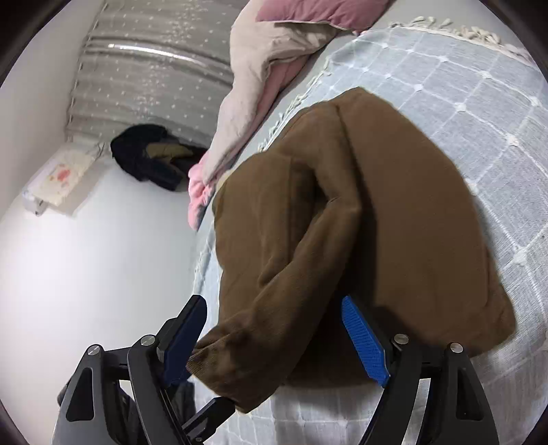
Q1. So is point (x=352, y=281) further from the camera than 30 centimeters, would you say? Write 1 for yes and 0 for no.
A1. 0

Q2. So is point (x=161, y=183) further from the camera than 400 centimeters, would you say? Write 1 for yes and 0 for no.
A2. 0

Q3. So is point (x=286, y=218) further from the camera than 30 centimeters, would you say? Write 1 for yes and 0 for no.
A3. 0

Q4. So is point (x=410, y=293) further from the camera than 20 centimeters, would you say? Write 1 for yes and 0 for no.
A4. 0

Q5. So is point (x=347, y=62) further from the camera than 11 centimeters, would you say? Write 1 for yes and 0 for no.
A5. 1

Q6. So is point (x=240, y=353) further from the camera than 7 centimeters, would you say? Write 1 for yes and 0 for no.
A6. 1

